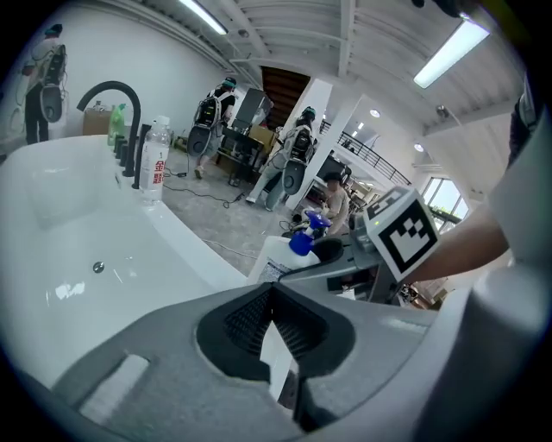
Between the surface at x=355, y=146 and the surface at x=291, y=213, the one more in the foreground is the surface at x=291, y=213.
The depth of the surface at x=264, y=222 is 1.7 m.
The scene depth at the surface at x=372, y=137 is 5.9 m.
From where the picture was taken, the surface at x=254, y=246 is about 1.3 m away.
The surface at x=346, y=227 appears at a camera distance of 2.6 m.
